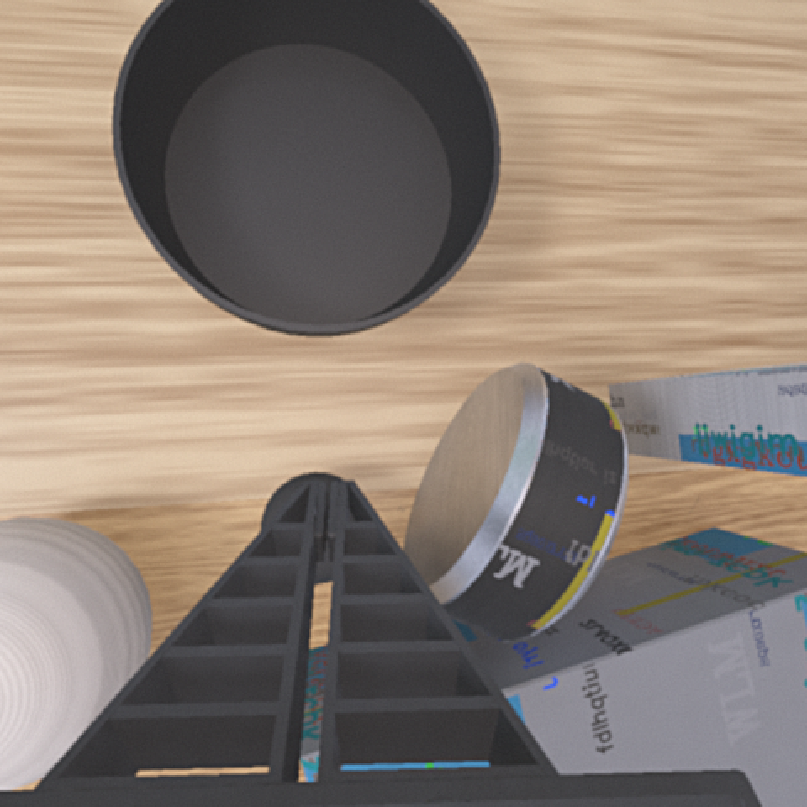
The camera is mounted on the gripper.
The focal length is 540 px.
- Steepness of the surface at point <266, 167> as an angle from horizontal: 0°
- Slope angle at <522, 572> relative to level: 24°
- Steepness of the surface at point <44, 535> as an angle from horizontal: 77°
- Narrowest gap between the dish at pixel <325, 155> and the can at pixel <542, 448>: 3.4 centimeters
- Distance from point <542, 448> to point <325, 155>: 14.0 centimeters
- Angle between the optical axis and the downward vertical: 11°
